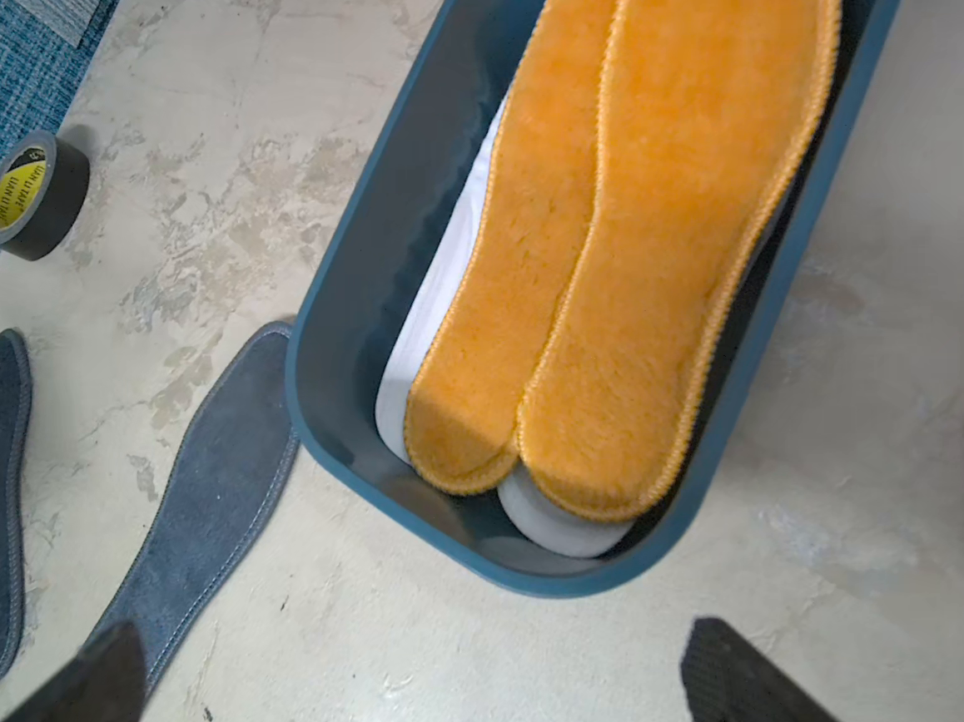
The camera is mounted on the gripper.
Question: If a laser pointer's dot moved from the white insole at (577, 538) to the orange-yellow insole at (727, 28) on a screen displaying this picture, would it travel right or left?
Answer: right

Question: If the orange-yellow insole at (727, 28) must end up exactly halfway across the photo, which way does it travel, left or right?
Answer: left

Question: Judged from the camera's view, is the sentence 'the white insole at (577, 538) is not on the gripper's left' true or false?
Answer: true

